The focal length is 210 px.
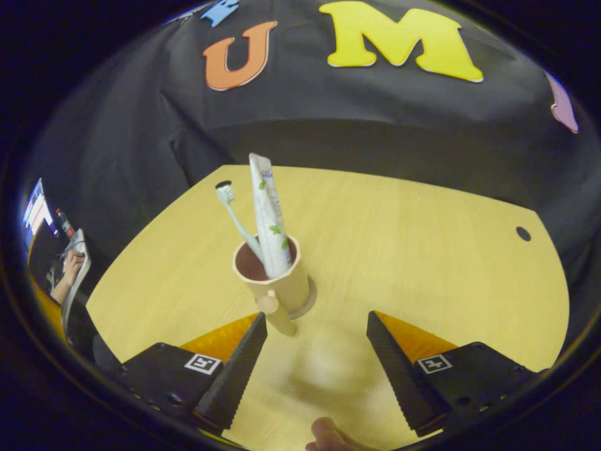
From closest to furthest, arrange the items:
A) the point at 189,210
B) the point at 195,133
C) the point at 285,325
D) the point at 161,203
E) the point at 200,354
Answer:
1. the point at 200,354
2. the point at 285,325
3. the point at 189,210
4. the point at 195,133
5. the point at 161,203

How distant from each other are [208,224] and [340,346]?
15.57 inches

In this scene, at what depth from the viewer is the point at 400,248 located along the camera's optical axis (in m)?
0.320

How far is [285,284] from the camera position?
0.645ft

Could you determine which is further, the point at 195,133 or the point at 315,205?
the point at 195,133

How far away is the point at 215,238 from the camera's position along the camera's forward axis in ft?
1.301

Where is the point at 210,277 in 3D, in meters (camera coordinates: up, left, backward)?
(-0.102, 0.162, -0.318)

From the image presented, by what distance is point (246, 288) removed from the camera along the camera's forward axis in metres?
0.296

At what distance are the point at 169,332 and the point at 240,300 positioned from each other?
15.4cm

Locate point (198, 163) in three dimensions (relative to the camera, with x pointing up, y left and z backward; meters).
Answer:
(0.277, 0.407, -0.678)

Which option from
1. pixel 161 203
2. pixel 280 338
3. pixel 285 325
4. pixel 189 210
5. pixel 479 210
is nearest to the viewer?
pixel 285 325

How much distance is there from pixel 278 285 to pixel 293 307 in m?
0.066

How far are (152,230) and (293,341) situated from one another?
502mm

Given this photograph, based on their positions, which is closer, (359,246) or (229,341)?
(229,341)

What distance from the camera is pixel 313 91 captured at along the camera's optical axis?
0.362 metres

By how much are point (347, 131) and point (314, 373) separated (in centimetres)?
52.2

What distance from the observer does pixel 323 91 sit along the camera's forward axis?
1.161 ft

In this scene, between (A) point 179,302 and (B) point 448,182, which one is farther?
(B) point 448,182

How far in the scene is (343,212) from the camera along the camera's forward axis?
1.383 ft

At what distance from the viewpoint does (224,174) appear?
65.8 cm

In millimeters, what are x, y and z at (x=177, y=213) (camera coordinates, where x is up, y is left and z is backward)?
(43, 361, -503)

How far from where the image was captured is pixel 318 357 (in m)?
0.200

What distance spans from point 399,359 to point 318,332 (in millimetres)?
181
